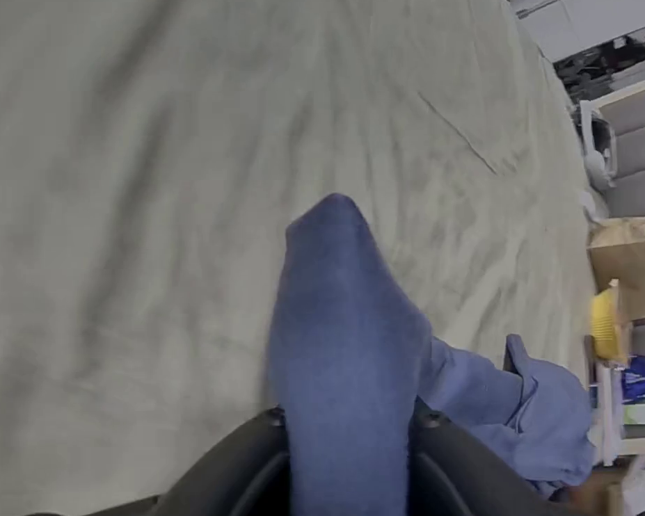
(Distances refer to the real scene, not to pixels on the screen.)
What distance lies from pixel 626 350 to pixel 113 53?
3.003 ft

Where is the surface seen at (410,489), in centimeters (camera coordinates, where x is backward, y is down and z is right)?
(-7.8, 5.2, 1.8)

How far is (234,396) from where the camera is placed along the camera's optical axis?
15.8 cm

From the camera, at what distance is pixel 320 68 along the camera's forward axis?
0.232 metres

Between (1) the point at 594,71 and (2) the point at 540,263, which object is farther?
(1) the point at 594,71

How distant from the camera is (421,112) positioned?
31.5 cm

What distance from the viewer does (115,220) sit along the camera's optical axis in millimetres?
137

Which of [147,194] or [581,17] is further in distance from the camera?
[581,17]

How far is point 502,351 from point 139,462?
312mm

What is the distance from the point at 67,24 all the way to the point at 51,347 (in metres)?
0.129

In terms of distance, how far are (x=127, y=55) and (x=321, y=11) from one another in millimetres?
158

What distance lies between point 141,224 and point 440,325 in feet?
0.679

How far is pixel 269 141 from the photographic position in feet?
0.636

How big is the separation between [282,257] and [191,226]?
0.047 metres

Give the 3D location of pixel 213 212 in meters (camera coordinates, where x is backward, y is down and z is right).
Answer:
(-0.167, -0.019, -0.047)

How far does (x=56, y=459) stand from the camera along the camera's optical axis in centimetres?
10.6

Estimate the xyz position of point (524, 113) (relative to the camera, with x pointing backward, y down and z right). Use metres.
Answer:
(-0.580, -0.244, 0.341)

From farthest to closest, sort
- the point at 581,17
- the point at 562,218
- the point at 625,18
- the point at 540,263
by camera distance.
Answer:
the point at 581,17 > the point at 625,18 > the point at 562,218 > the point at 540,263

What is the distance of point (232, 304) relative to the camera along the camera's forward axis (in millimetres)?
166

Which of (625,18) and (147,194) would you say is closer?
(147,194)

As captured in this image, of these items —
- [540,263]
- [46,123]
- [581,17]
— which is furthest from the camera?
[581,17]

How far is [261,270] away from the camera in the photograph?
178mm

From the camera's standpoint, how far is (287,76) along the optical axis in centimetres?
21.0
